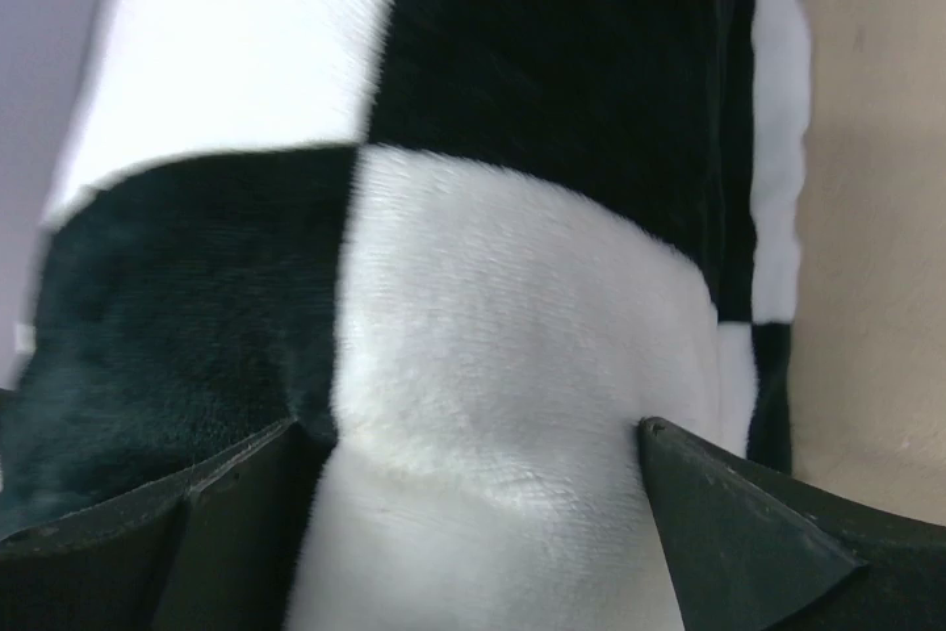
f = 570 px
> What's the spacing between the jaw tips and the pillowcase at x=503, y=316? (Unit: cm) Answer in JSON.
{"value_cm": 4.1}
